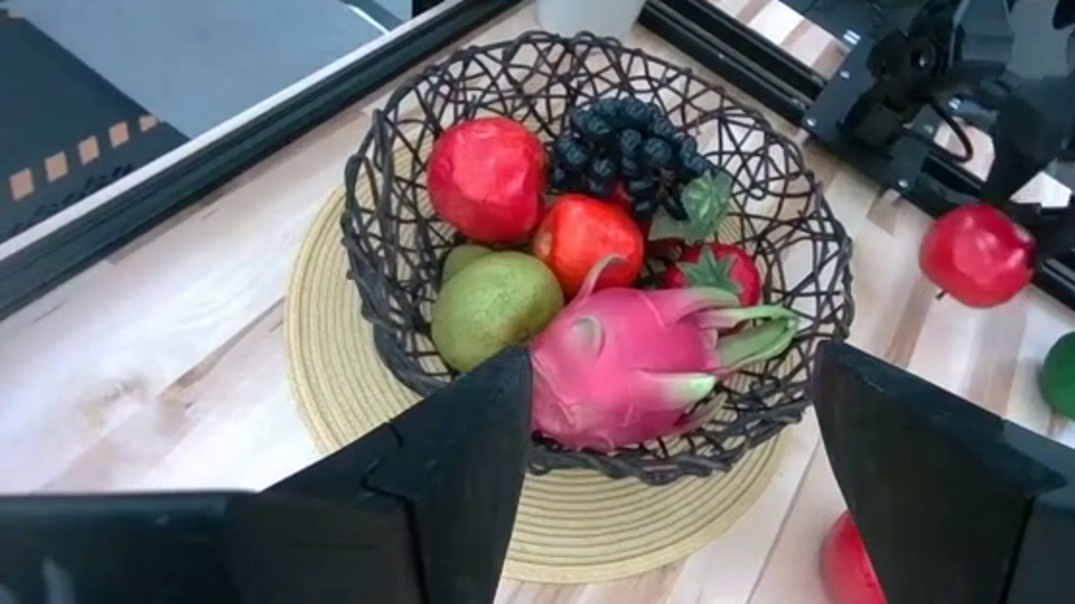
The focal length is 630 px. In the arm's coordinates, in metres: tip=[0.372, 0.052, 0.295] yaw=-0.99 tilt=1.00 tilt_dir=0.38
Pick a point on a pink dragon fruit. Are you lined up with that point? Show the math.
Pink dragon fruit: at (639, 357)
Spot straight below the gripper: (474, 601)
Offset right in the picture: about 0.059 m
Offset up in the picture: about 0.100 m
Picture right, in the arm's axes = (cos(yaw), sin(yaw)) = (cos(-0.99), sin(-0.99)) = (0.549, -0.836)
Picture up, in the arm's axes = (-sin(yaw), cos(yaw)) = (0.836, 0.549)
Move = offset right * picture right + offset up * picture up = 0.059 * (0.549, -0.836) + 0.100 * (0.836, 0.549) = (0.116, 0.006) m
New position = tip + move = (0.372, 0.052) + (0.116, 0.006) = (0.488, 0.058) m
Length of the move = sqrt(0.116^2 + 0.006^2) = 0.116 m
Lined up (within 0.02 m)? 0.116 >= 0.02, so no
